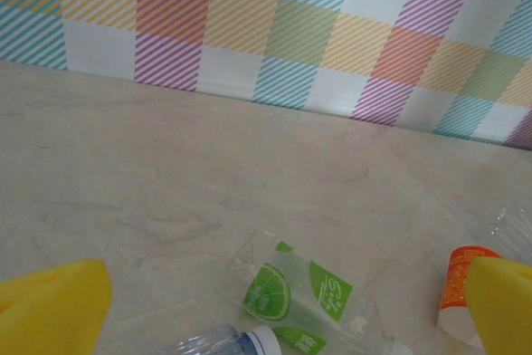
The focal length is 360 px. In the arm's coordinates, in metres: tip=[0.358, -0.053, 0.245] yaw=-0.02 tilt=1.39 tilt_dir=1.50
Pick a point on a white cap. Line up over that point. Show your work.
White cap: at (262, 336)
Where the gripper would land: below the picture
Gap right in the picture ≈ 0.036 m
Gap up in the picture ≈ 0.070 m
Picture right, in the arm's axes = (cos(yaw), sin(yaw)) = (cos(-0.02), sin(-0.02)) = (1.000, -0.020)
Picture up, in the arm's axes = (-sin(yaw), cos(yaw)) = (0.020, 1.000)
Move = gap right × picture right + gap up × picture up = 0.036 × (1.000, -0.020) + 0.070 × (0.020, 1.000) = (0.037, 0.069) m
Target = tip + move = (0.358, -0.053) + (0.037, 0.069) = (0.395, 0.016) m
Distance to move = √(0.037² + 0.069²) = 0.078 m
Lined up to begin with (within 0.02 m)? 0.078 ≥ 0.02, so no
